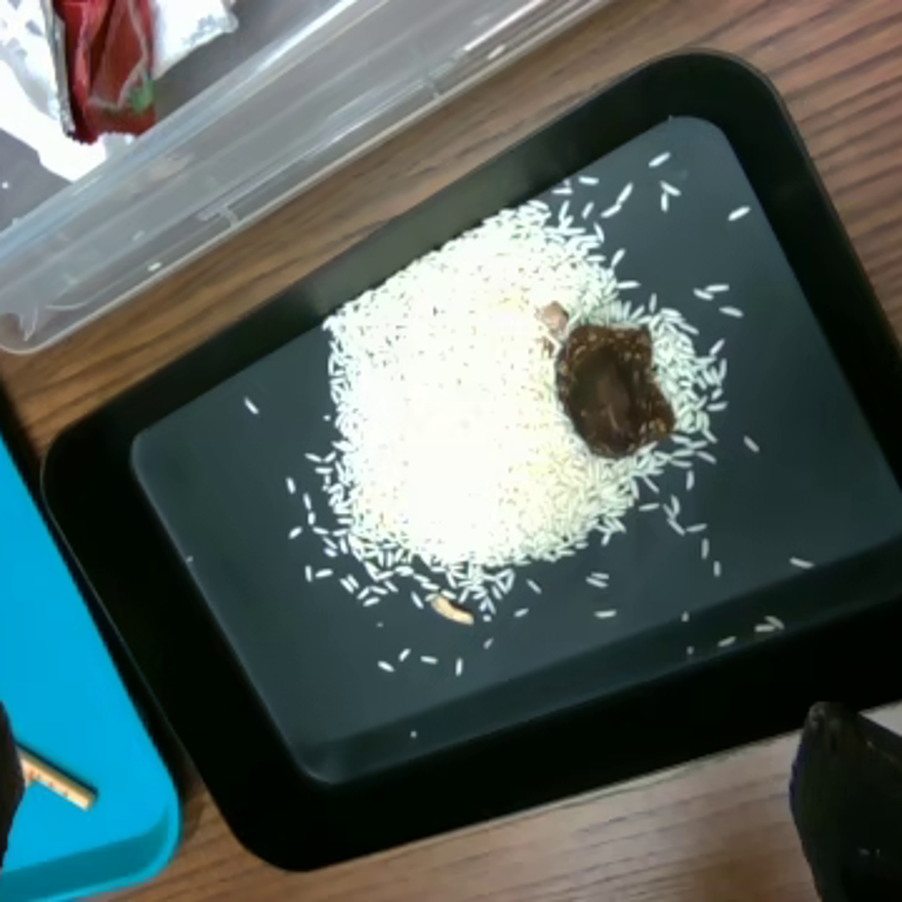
The breadth of the black tray is about 28 cm.
